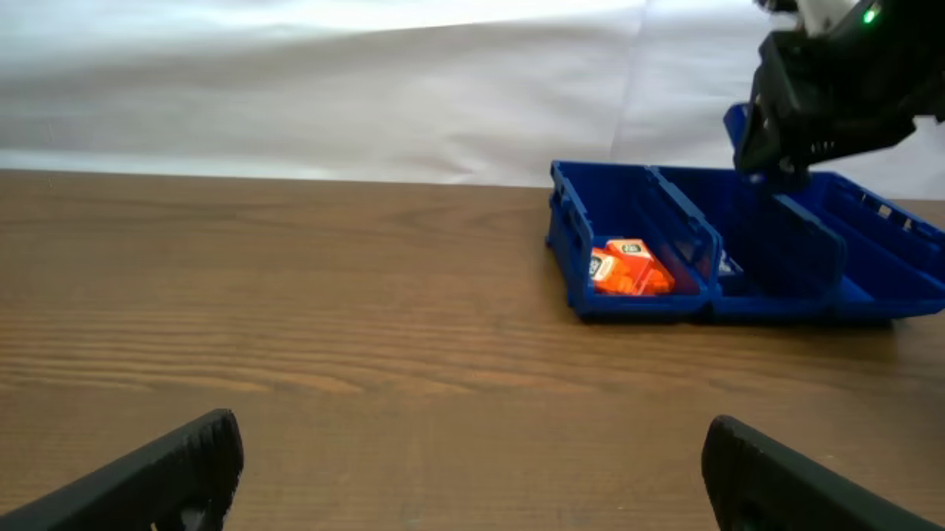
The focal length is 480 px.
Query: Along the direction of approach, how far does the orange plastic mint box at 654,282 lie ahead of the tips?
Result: 27.9 centimetres
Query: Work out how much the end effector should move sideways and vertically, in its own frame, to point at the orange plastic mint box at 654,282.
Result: 13.8 centimetres to the right, 11.0 centimetres down
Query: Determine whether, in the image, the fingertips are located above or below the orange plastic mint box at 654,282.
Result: below
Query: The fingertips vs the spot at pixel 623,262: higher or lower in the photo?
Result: lower
